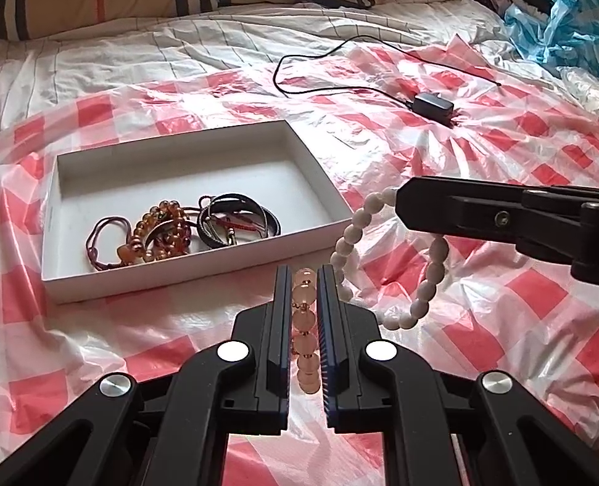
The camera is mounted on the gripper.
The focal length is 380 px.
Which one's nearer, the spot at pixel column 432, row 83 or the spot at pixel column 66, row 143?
The spot at pixel column 66, row 143.
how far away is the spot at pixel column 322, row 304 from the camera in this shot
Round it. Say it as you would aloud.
Ten centimetres.
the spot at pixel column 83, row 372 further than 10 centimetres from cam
Yes.
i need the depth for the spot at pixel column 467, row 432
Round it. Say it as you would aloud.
Seven centimetres.
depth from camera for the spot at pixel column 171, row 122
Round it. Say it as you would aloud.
Fifty centimetres.
